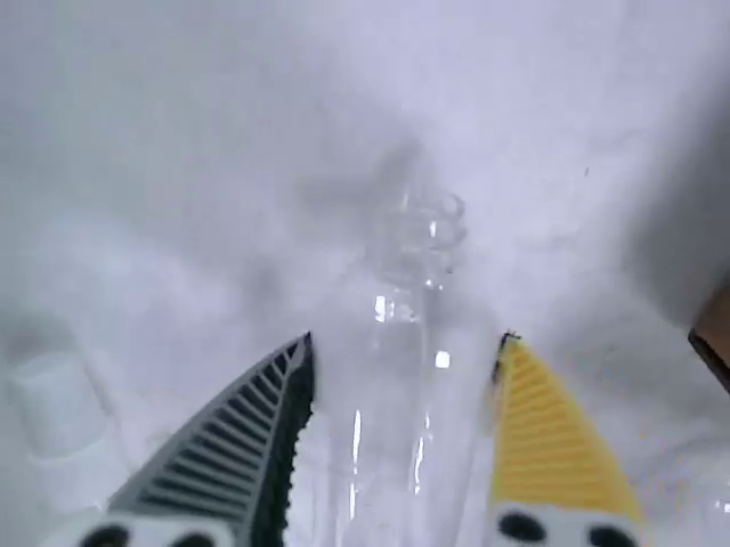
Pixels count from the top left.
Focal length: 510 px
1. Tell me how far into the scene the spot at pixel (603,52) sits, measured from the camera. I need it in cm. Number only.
10.6
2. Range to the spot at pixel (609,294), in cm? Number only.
13.4
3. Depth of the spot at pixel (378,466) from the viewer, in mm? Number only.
154
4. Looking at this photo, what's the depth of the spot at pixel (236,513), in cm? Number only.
7.9
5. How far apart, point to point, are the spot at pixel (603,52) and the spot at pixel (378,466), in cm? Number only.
12.2
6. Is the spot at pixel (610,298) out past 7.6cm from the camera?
yes
